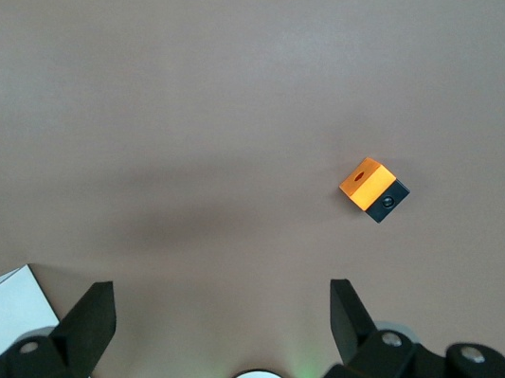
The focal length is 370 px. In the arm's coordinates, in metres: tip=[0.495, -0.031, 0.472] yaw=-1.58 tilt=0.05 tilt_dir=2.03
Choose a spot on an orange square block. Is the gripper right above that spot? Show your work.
Orange square block: pixel (372, 189)
Going straight down, the gripper lands at: (249, 148)
Offset right in the picture: about 0.190 m
Offset up in the picture: about -0.056 m
Picture right, in the arm's axes = (cos(yaw), sin(yaw)) = (cos(-1.58), sin(-1.58)) = (-0.009, -1.000)
Picture up, in the arm's axes = (-sin(yaw), cos(yaw)) = (1.000, -0.009)
Move = offset right * picture right + offset up * picture up = 0.190 * (-0.009, -1.000) + (-0.056) * (1.000, -0.009) = (-0.058, -0.189) m
New position = tip + move = (0.495, -0.031) + (-0.058, -0.189) = (0.437, -0.220) m
Distance to move = sqrt((-0.058)^2 + (-0.189)^2) = 0.198 m
Lined up (within 0.02 m)? 0.198 >= 0.02, so no
